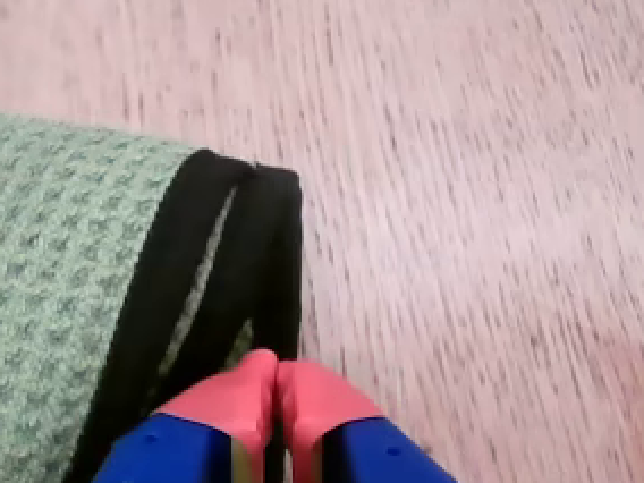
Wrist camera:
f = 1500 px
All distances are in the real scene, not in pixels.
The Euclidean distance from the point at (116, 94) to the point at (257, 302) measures eight centimetres.
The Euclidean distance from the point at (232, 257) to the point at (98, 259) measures two centimetres.
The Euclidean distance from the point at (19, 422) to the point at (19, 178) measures four centimetres.
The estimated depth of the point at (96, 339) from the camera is nineteen centimetres.
